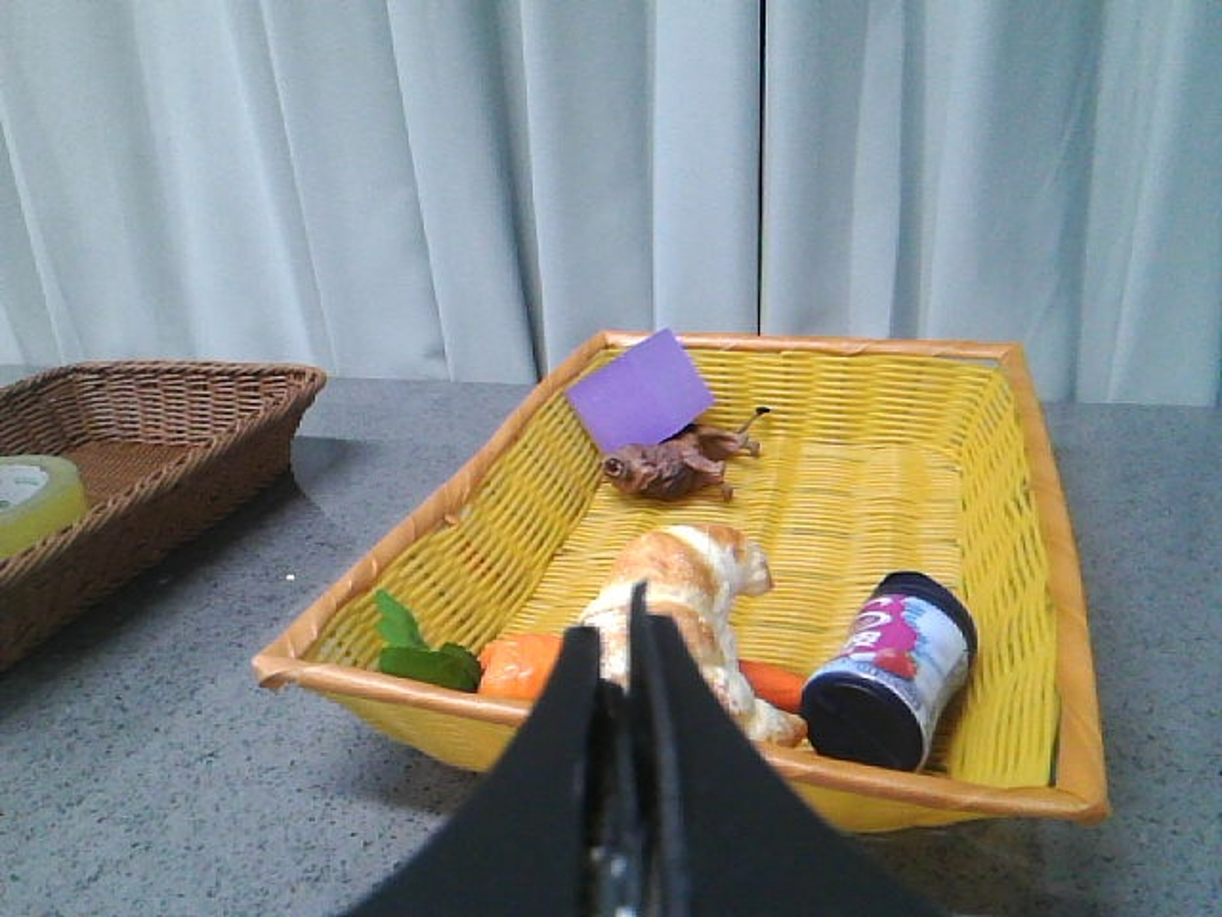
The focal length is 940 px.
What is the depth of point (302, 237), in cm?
83.1
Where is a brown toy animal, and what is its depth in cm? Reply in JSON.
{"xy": [684, 463], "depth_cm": 55.2}
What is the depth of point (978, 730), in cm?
35.1
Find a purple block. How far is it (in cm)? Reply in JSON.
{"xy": [646, 392], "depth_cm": 57.4}
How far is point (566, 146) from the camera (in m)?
0.735
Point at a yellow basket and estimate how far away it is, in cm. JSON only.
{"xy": [905, 459], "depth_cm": 59.2}
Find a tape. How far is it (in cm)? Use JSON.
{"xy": [41, 486], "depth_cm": 51.4}
